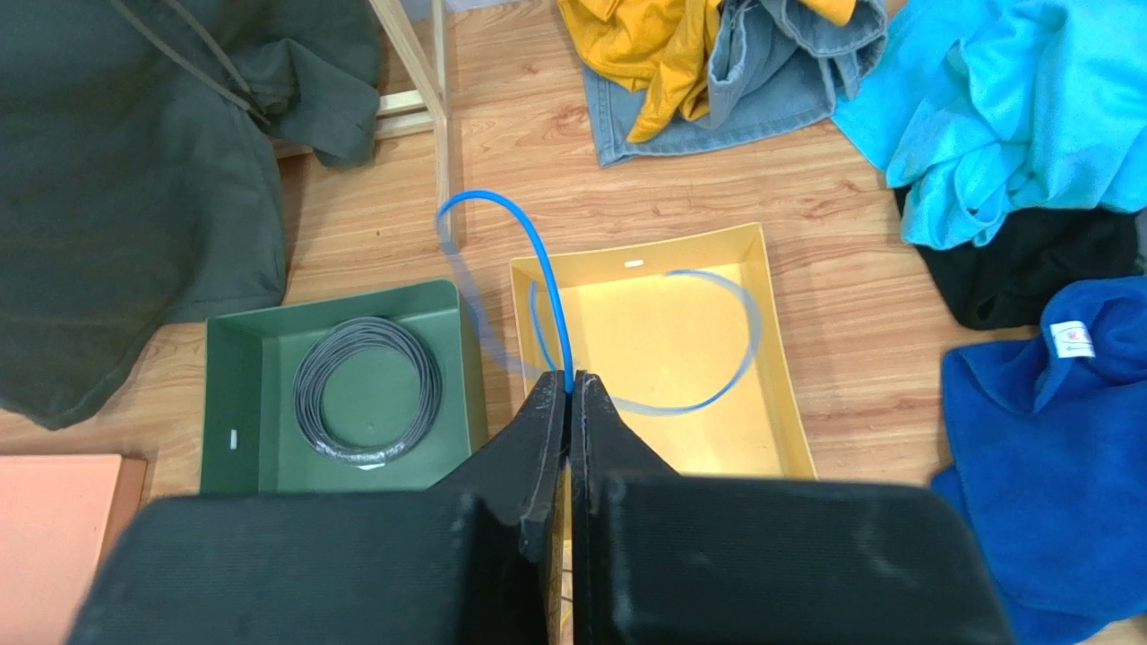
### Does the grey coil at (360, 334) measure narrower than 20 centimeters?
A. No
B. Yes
B

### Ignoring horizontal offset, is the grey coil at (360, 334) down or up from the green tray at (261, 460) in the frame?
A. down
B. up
B

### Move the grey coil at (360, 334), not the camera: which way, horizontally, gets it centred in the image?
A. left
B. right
B

